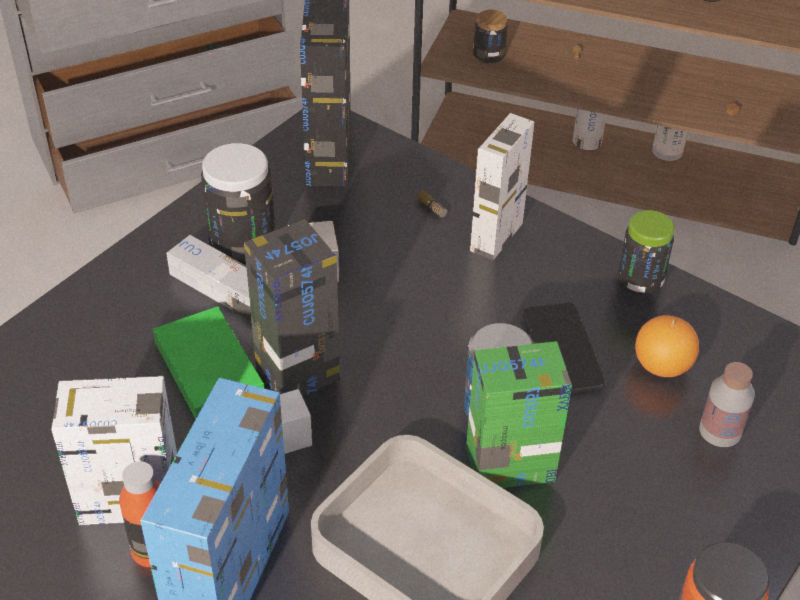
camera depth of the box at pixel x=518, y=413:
128cm
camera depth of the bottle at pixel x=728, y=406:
137cm
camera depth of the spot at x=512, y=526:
133cm
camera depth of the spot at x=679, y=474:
139cm
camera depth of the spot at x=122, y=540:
131cm
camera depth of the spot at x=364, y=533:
132cm
